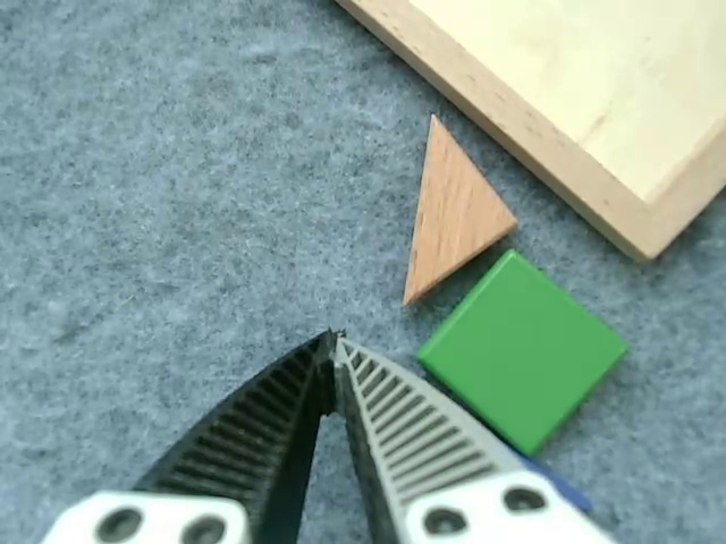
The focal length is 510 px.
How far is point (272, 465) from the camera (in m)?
0.09
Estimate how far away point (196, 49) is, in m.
0.14
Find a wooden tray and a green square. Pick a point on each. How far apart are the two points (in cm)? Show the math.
Wooden tray: pixel (511, 113), depth ≈ 12.4 cm
Green square: pixel (522, 353), depth ≈ 11.5 cm
Gap across the image ≈ 5.6 cm
Depth gap = 12.4 - 11.5 = 0.9 cm
Total distance = √(gap across the image² + depth gap²) = √(5.6² + 0.9²) = 5.7 cm
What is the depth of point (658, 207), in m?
0.12
